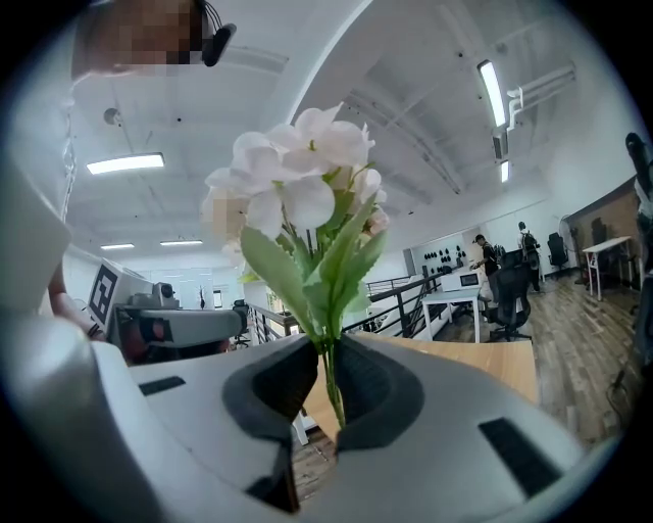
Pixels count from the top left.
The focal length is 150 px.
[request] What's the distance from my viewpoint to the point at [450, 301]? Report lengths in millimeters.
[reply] It's about 1603 millimeters away.
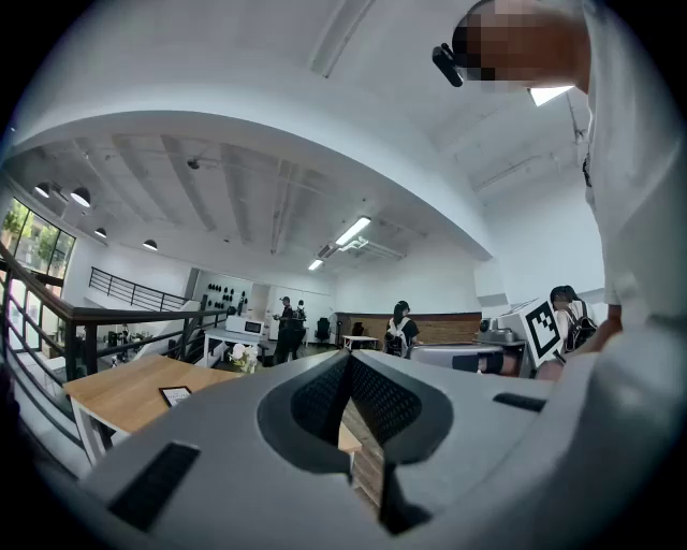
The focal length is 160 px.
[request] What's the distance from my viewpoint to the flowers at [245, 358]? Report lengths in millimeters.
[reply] It's about 666 millimeters away.
